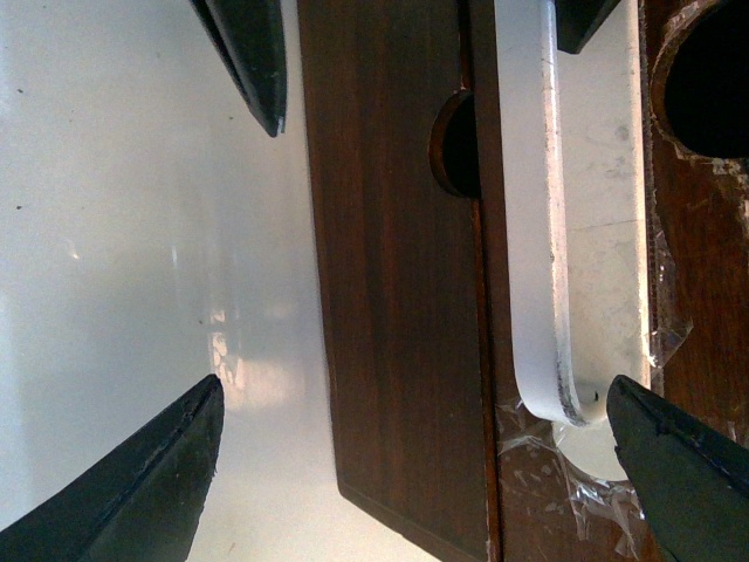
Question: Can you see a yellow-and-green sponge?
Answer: no

